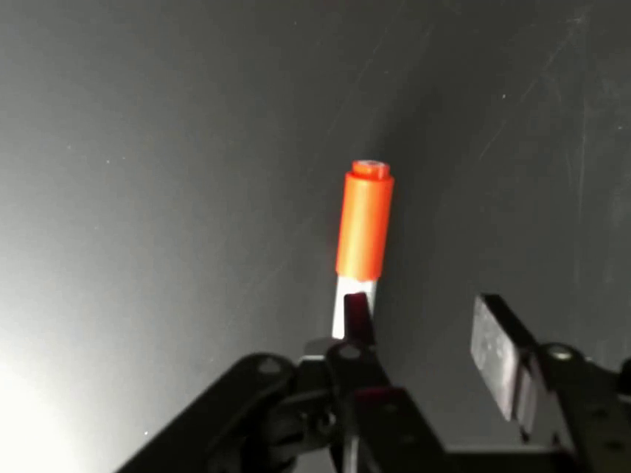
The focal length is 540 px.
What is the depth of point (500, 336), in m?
0.147
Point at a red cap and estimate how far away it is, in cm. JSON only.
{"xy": [365, 222], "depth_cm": 22.3}
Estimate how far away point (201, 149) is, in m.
0.222
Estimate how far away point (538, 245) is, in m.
0.266
